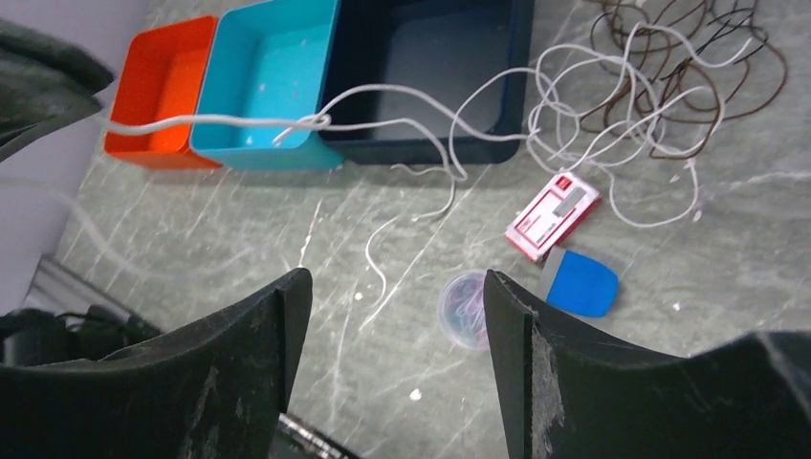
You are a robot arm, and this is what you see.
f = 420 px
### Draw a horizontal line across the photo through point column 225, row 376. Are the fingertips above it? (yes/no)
Yes

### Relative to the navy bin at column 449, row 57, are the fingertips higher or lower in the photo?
Lower

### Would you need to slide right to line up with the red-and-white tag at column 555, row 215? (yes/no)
Yes

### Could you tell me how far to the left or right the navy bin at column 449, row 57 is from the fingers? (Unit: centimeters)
4.2 to the right

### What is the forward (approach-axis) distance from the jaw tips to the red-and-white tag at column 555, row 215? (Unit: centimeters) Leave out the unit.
13.6

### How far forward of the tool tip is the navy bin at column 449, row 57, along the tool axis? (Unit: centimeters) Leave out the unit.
31.6

